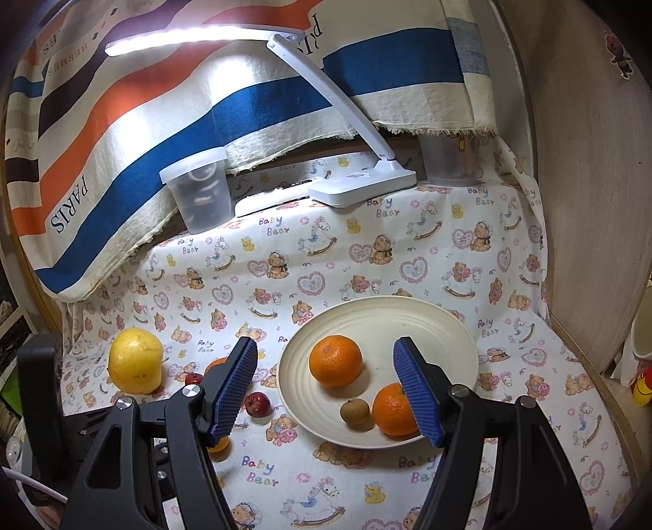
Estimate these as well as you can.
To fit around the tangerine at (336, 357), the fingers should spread 49 mm.
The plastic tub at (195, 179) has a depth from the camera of 279 mm.
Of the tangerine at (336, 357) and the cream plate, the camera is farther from the cream plate.
